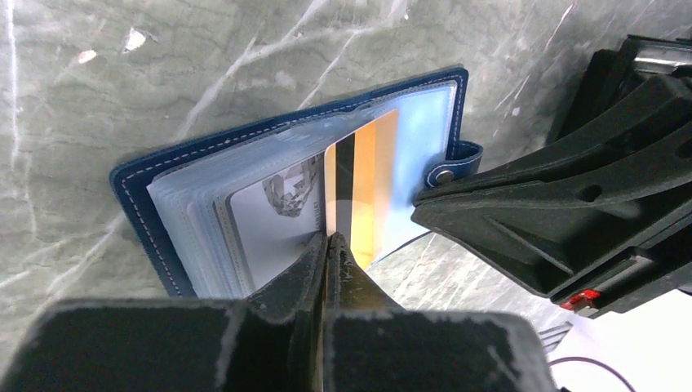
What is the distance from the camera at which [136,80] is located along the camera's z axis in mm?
104

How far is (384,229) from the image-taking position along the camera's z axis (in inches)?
7.48

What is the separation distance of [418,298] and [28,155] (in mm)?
248

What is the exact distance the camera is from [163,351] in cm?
3.1

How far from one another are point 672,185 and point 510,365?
0.445 feet

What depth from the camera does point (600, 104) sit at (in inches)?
8.61

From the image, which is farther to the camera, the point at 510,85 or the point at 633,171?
the point at 510,85

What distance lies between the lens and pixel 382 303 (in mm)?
77

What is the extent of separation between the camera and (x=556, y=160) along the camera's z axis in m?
0.163

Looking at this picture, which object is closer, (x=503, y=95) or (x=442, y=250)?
(x=503, y=95)

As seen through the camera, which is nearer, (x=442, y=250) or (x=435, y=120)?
(x=435, y=120)

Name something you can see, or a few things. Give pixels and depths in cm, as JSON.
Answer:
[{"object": "card holder", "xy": [137, 197], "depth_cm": 11.5}, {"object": "whitish card", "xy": [264, 224], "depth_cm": 12.5}]

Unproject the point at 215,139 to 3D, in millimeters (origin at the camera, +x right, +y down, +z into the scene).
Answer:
(-45, -20, 122)

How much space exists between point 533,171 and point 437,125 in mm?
50

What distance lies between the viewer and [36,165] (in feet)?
0.331

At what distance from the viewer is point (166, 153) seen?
115 mm

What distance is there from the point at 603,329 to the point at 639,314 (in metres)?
0.068

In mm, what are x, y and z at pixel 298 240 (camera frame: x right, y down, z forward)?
(-18, 17, 139)
